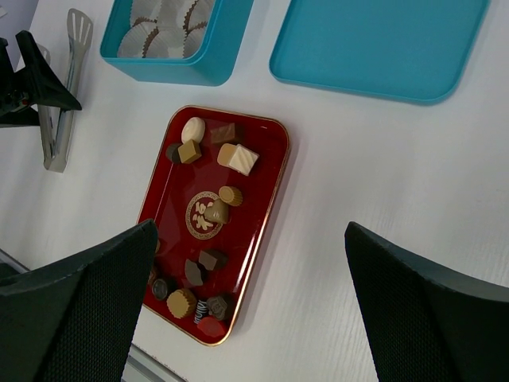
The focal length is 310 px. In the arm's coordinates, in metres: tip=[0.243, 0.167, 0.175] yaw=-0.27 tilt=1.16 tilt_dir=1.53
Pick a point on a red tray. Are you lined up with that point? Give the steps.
Red tray: at (177, 186)
Spot straight below the gripper: (334, 245)
Offset right in the picture ~ -0.186 m
Offset up in the picture ~ 0.076 m
Picture right, in the arm's axes = (cos(yaw), sin(yaw)) = (cos(-0.27), sin(-0.27)) = (0.964, -0.267)
Picture up, in the arm's axes = (-sin(yaw), cos(yaw)) = (0.267, 0.964)
Move = offset right * picture right + offset up * picture up = -0.186 * (0.964, -0.267) + 0.076 * (0.267, 0.964) = (-0.159, 0.123) m
Goal = tip + move = (0.243, 0.167) + (-0.159, 0.123) = (0.084, 0.290) m
Distance to move = sqrt((-0.159)**2 + 0.123**2) = 0.201 m
Lined up (within 0.02 m)? 0.201 >= 0.02, so no
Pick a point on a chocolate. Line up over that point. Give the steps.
Chocolate: at (212, 259)
Spot straight below the gripper: (334, 245)
Offset right in the picture ~ -0.119 m
Offset up in the picture ~ -0.011 m
Picture right, in the arm's axes = (cos(yaw), sin(yaw)) = (cos(-0.27), sin(-0.27)) = (0.964, -0.267)
Picture up, in the arm's axes = (-sin(yaw), cos(yaw)) = (0.267, 0.964)
Move = offset right * picture right + offset up * picture up = -0.119 * (0.964, -0.267) + (-0.011) * (0.267, 0.964) = (-0.118, 0.021) m
Goal = tip + move = (0.243, 0.167) + (-0.118, 0.021) = (0.125, 0.188) m
Distance to move = sqrt((-0.118)**2 + 0.021**2) = 0.120 m
Already lined up (within 0.02 m)? 0.120 >= 0.02, so no
